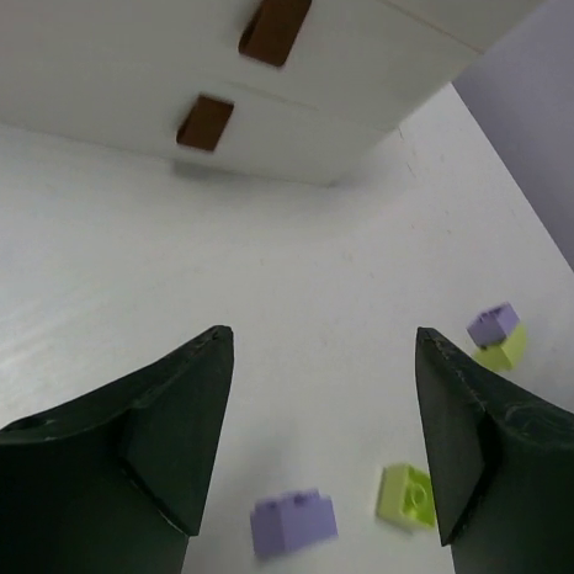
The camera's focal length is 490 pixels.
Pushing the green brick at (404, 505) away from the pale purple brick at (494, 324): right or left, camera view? left
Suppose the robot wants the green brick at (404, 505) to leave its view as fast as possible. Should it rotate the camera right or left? left
